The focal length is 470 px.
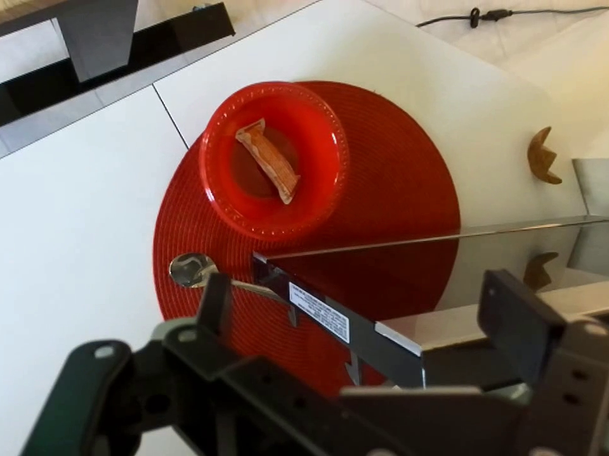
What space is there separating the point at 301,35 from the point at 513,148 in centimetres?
31.1

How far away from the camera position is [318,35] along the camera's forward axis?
48.7 cm

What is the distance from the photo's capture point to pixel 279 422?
0.080 meters

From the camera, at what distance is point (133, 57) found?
0.945m

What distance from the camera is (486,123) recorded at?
0.587 metres

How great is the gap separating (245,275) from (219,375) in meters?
0.398

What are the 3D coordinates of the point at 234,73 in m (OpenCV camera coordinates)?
(-0.070, -0.154, 0.458)

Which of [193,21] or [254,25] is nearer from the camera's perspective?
[193,21]

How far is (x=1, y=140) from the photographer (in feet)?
3.068

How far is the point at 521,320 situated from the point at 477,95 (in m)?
0.495

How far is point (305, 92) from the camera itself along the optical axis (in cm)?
43.9

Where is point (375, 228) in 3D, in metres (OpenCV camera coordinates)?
(0.081, 0.000, 0.544)

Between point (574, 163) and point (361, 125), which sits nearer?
point (361, 125)

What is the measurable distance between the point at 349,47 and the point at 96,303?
369mm

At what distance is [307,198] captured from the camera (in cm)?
48.2

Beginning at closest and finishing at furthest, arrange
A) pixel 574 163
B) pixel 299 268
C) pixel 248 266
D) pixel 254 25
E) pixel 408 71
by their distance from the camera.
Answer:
pixel 299 268, pixel 248 266, pixel 408 71, pixel 574 163, pixel 254 25

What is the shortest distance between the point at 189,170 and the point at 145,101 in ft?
0.248

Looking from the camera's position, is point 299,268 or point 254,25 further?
point 254,25

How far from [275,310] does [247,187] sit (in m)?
0.139

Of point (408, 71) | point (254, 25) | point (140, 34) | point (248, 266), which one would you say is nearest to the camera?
point (248, 266)

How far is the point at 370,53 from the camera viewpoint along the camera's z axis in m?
0.512

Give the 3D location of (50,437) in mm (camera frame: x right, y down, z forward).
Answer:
(-45, 37, 80)

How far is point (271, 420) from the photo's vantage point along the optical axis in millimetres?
81
